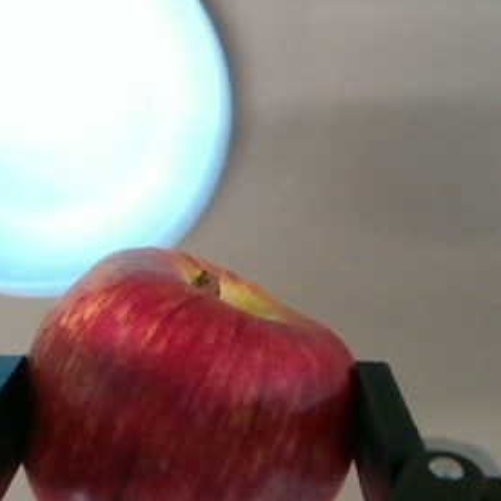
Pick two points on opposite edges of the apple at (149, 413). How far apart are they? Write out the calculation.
True size ≈ 6.1 cm
Endpoints: (31, 409), (349, 420)
Size in the image = sqrt((349 - 31)^2 + (420 - 409)^2) = 318 px
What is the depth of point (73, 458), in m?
0.125
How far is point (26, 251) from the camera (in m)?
0.371
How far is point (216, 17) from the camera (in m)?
0.345
